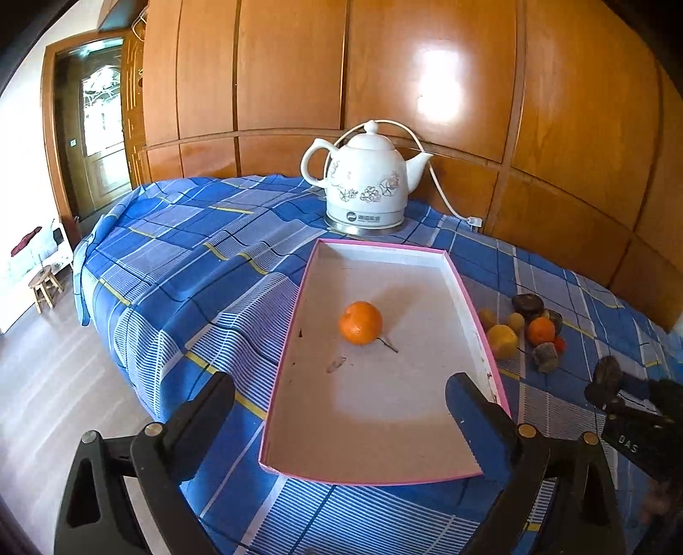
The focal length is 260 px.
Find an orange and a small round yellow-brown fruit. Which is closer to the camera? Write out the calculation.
Orange: pixel (361, 319), depth ≈ 24.1 cm
Small round yellow-brown fruit: pixel (487, 319), depth ≈ 27.8 cm
Compare the depths: 24.1 < 27.8
Closer: orange
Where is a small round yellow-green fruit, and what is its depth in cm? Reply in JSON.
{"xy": [503, 342], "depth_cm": 24.3}
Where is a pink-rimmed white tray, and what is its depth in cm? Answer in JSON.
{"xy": [357, 415], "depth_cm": 20.2}
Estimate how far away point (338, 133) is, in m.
0.566
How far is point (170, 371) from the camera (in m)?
0.215
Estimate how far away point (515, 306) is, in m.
0.316
